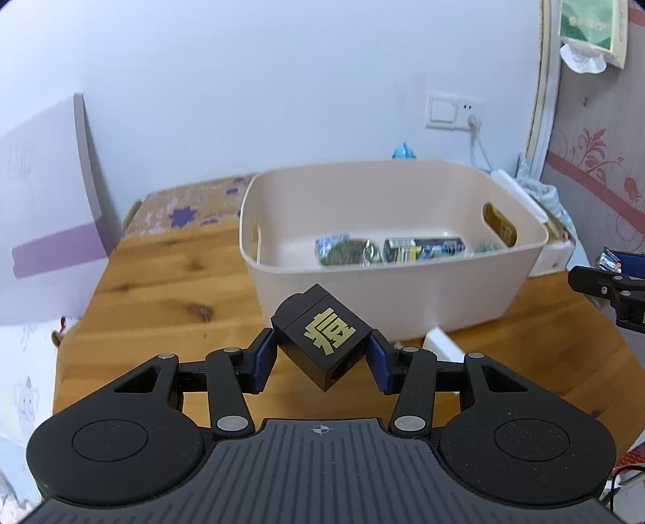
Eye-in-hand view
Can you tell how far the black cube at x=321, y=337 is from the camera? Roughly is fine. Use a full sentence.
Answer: By my estimate, the black cube at x=321, y=337 is 13 cm from the camera.
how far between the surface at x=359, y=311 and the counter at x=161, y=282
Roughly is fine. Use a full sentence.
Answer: A straight line from the surface at x=359, y=311 to the counter at x=161, y=282 would be 28 cm long.
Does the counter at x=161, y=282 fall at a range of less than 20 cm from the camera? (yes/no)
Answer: No
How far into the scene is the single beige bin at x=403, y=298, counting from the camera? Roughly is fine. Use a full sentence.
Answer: The distance between the camera and the single beige bin at x=403, y=298 comes out to 23 cm.
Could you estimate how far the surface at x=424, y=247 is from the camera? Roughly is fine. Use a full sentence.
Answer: From the lens, the surface at x=424, y=247 is about 37 cm away.
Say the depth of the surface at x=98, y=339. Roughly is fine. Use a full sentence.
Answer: In camera coordinates, the surface at x=98, y=339 has a depth of 29 cm.
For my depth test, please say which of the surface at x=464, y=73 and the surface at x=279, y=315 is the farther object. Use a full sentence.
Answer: For the surface at x=464, y=73 versus the surface at x=279, y=315, the deeper object is the surface at x=464, y=73.
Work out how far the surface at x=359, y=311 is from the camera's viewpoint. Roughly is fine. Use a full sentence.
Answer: The surface at x=359, y=311 is at a depth of 23 cm.
